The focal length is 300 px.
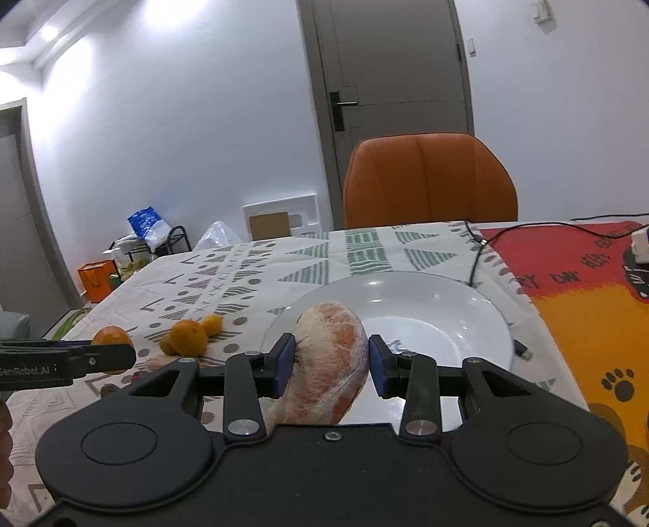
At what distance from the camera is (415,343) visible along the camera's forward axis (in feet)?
0.880

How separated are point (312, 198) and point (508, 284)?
60.04 inches

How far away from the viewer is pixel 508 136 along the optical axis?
1.140 meters

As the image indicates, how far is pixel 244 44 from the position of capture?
1.353 m

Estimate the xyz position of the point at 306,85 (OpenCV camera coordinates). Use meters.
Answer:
(-0.152, -1.016, 1.467)

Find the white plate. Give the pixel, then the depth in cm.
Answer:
(446, 316), 27.4 cm

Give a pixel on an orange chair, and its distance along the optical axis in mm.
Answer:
(430, 183), 776 mm

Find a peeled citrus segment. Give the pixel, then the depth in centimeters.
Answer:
(331, 357), 12.1 centimeters

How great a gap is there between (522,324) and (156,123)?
6.967ft

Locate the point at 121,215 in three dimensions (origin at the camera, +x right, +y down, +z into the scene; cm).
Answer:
(-161.2, -39.5, 186.6)

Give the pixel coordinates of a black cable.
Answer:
[479,251]

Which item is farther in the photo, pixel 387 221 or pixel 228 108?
pixel 228 108

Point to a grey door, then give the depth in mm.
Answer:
(390, 73), 1404 mm

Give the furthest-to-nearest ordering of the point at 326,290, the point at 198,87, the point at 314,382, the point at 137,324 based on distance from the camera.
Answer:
the point at 198,87 > the point at 137,324 > the point at 326,290 > the point at 314,382

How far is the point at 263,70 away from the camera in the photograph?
4.691 ft

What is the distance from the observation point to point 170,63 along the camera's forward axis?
1381mm

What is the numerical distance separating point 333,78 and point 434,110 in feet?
1.946

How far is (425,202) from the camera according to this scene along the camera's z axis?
2.572 ft

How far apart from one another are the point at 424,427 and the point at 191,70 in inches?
80.50

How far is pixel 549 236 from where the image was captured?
0.439 meters

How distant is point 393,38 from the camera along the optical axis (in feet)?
4.282

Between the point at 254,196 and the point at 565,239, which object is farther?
the point at 254,196
